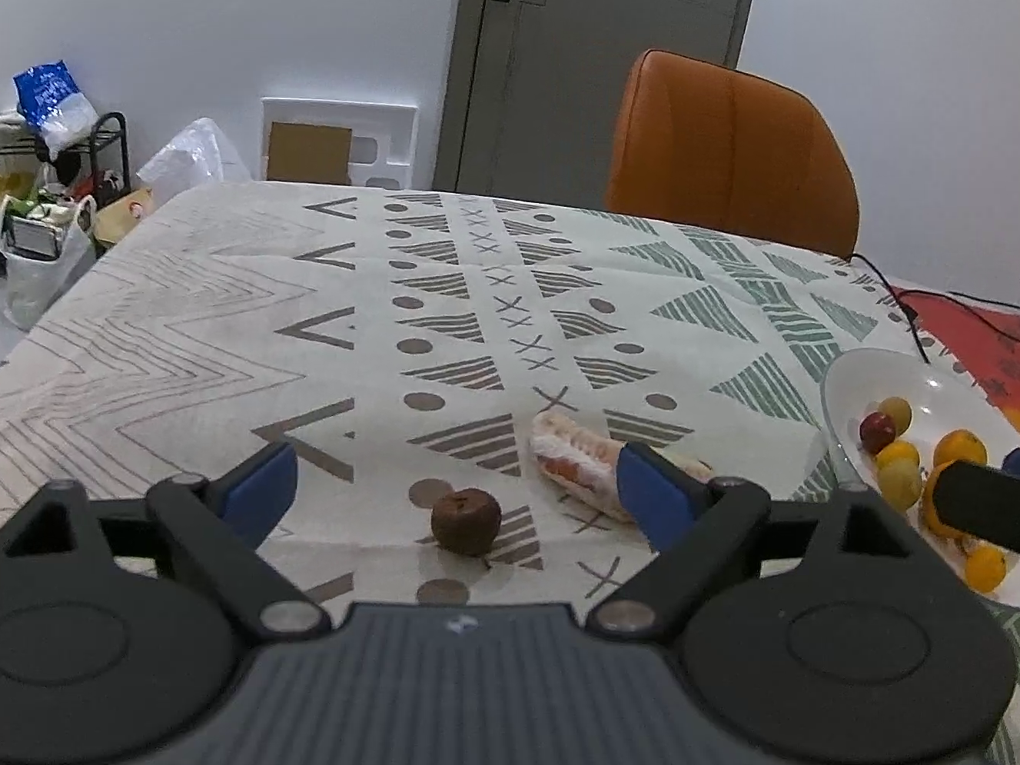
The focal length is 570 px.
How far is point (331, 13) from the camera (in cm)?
142.2
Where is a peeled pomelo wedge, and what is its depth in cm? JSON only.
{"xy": [581, 466], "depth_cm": 22.4}
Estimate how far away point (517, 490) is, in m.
0.23
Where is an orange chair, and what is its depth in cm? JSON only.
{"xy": [731, 153], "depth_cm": 76.5}
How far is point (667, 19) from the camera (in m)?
1.48
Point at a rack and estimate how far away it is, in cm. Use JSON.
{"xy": [113, 138], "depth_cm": 143.9}
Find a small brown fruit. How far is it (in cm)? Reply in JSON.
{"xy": [466, 522], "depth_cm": 19.3}
